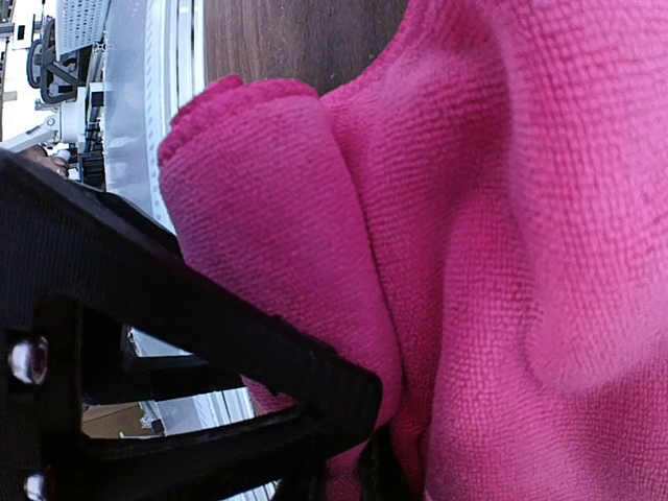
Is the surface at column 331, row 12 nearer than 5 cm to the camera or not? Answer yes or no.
no

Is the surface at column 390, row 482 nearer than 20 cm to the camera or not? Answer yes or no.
yes

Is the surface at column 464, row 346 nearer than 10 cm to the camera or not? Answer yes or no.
yes

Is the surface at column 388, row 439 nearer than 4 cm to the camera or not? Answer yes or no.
no

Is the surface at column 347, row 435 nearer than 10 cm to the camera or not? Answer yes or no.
yes

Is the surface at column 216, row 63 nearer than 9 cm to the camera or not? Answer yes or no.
no

